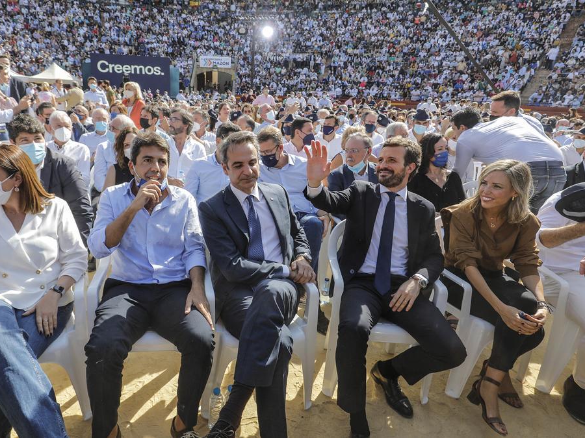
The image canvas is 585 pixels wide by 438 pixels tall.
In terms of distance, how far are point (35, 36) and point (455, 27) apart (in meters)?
27.3

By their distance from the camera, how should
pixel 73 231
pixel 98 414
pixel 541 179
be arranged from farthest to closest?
pixel 541 179, pixel 73 231, pixel 98 414

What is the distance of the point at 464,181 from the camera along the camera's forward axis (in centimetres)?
505

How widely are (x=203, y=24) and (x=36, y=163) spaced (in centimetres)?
3332

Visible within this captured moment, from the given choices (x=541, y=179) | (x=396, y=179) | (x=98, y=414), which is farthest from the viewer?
(x=541, y=179)

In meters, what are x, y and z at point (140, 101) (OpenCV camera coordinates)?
(-2.87, -2.22, 7.42)

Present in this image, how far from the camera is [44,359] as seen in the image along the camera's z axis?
6.91ft

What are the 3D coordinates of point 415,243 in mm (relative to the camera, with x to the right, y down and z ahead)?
(833, 169, 2855)

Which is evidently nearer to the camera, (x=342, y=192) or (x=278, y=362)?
(x=278, y=362)

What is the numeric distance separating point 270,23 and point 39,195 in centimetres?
3514

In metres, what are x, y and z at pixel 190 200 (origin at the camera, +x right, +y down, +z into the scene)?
(-0.70, -0.13, 2.72)

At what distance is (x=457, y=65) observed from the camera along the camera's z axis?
79.8 feet

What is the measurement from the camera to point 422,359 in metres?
2.58

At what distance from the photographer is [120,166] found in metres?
3.88

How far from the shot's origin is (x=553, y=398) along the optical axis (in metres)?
3.02

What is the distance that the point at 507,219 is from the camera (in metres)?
2.88

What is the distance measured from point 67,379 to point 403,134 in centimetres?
444

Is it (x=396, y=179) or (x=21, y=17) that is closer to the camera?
(x=396, y=179)

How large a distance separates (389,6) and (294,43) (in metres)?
7.76

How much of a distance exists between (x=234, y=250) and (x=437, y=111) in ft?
45.9

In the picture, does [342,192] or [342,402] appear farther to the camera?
[342,192]

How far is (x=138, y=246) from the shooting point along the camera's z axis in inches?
98.7

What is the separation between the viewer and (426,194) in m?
3.85
